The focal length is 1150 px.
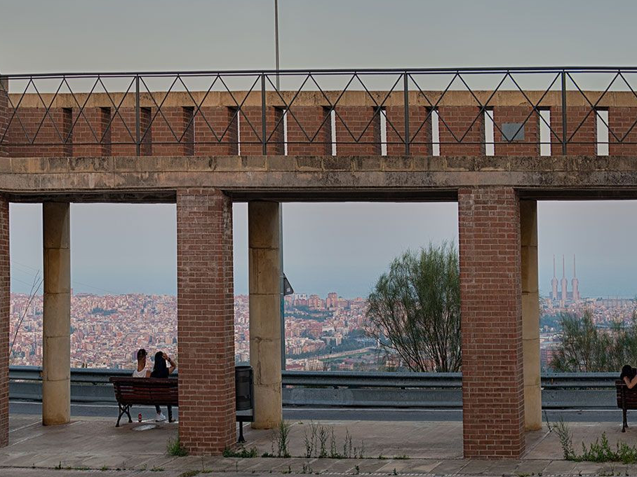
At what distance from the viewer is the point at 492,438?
16.2 m

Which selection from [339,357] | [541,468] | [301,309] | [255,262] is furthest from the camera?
[301,309]

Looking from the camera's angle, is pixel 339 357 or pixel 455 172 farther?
pixel 339 357

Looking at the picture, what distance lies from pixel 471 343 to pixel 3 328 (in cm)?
699

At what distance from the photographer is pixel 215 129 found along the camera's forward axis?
57.9 ft

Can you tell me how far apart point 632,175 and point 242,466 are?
6708 mm

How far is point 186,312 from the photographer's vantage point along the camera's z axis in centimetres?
1664

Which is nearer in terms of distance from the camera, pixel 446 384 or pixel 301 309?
pixel 446 384

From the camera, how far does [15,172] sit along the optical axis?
1692 centimetres

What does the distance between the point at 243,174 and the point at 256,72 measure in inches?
62.7

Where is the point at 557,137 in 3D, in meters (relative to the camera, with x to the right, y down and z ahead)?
(3.52, -1.49, 17.19)

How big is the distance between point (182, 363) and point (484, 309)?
437 cm

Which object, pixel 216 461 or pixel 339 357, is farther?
pixel 339 357

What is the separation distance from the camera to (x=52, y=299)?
20.0 meters

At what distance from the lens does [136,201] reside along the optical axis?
63.7 feet

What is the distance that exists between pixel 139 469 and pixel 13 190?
15.0 ft

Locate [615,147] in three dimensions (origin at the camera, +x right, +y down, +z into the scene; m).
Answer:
(4.42, -1.36, 17.39)

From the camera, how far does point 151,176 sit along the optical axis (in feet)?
54.6

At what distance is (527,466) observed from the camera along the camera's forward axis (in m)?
15.5

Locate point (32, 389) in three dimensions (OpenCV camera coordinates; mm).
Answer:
(-5959, 3162, 23927)

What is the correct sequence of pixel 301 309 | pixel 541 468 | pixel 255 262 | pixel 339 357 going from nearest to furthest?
pixel 541 468 → pixel 255 262 → pixel 339 357 → pixel 301 309

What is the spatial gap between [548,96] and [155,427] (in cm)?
833

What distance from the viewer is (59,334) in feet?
65.5
